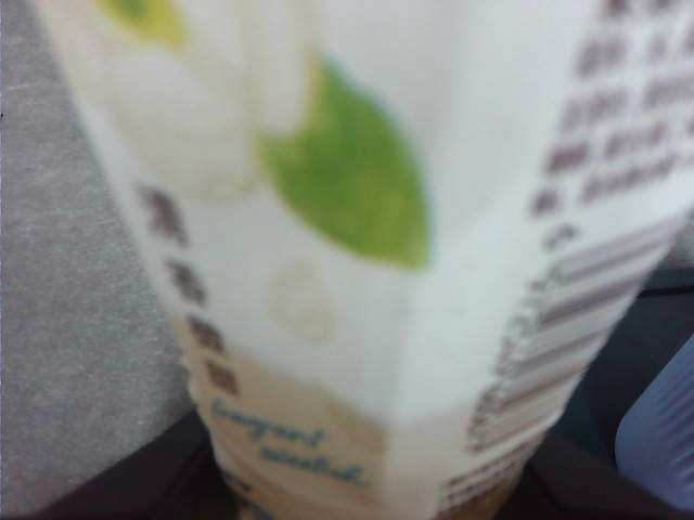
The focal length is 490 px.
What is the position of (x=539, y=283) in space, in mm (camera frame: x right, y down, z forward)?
(28, 3, 76)

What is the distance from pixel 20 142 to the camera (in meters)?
0.25

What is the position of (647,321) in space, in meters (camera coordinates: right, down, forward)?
(0.125, 0.026, 0.211)

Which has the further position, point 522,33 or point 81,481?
point 81,481

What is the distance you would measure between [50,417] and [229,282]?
0.15 m

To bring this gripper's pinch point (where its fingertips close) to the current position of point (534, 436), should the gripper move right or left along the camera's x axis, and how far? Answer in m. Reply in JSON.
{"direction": "right", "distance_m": 0.027}

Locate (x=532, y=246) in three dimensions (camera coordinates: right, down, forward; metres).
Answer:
(0.026, -0.002, 0.072)

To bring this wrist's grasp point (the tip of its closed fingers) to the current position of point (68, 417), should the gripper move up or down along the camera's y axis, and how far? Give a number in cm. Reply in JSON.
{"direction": "down", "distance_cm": 2.5}

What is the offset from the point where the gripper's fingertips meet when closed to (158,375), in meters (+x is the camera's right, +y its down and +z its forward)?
(-0.074, 0.013, 0.059)

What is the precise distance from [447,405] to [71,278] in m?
0.19

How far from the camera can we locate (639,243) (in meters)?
0.08

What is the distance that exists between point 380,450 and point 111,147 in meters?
0.05

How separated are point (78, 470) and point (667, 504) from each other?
0.17 m

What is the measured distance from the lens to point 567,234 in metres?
0.07

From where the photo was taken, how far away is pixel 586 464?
0.08 metres

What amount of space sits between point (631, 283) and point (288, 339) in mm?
59

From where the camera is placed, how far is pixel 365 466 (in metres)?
0.07

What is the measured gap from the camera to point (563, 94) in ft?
0.20

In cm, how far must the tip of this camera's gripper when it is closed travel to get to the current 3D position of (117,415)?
10.0

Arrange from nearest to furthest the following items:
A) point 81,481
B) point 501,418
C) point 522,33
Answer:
point 522,33, point 501,418, point 81,481

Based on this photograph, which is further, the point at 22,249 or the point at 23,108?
the point at 23,108

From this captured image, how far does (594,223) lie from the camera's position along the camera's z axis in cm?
7.4

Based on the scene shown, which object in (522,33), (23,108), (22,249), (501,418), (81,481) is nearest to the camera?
(522,33)

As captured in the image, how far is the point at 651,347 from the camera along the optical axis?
20.3cm

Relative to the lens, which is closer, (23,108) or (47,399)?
(47,399)

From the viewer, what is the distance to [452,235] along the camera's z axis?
0.07 m
